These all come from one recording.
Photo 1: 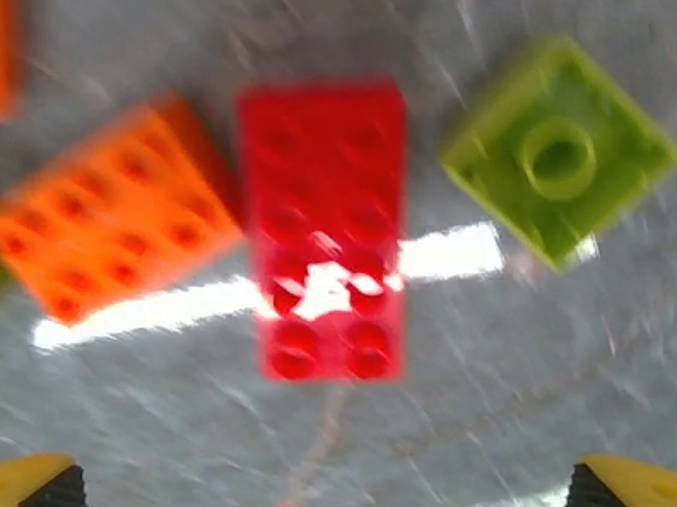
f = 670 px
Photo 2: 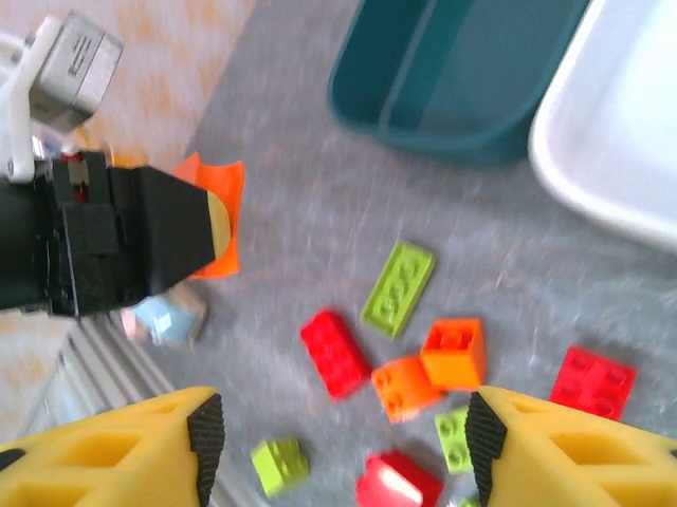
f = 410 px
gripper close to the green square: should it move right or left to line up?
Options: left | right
right
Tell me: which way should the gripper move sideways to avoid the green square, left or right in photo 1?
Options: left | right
left
